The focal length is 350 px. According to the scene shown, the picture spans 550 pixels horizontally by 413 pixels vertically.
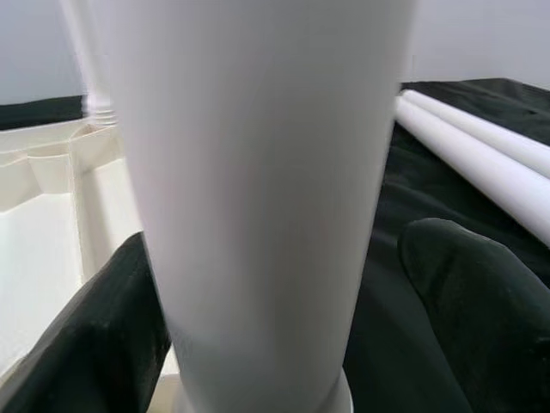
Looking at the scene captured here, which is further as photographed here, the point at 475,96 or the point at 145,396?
the point at 475,96

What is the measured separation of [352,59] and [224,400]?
69mm

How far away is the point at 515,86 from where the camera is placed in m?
0.58

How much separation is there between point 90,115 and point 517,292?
14.75 inches

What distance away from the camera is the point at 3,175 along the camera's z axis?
31.5 centimetres

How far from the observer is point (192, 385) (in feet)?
0.25

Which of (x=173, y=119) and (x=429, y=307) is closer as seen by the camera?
(x=173, y=119)

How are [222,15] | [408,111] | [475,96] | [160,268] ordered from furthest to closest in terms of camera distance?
[475,96], [408,111], [160,268], [222,15]

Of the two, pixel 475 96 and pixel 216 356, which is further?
pixel 475 96

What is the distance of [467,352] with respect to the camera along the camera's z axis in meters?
0.07

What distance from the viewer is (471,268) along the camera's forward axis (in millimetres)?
70

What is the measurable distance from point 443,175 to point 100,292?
1.074 ft

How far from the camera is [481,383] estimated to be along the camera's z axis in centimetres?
6.5

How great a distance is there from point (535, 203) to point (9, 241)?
38.1cm

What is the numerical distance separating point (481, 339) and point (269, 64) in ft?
0.20

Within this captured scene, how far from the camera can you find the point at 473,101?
52.3cm

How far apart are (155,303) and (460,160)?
0.31 metres

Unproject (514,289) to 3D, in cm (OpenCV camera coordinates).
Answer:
(4.3, 1.6, 6.2)

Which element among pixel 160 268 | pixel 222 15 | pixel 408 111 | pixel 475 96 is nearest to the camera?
pixel 222 15

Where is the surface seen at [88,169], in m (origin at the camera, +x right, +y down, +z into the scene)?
(-0.183, -0.031, 0.335)

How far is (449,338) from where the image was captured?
73 mm

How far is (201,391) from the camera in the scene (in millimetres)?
74

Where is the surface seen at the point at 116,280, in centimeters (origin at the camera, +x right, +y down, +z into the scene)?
(-3.0, 1.5, 6.4)
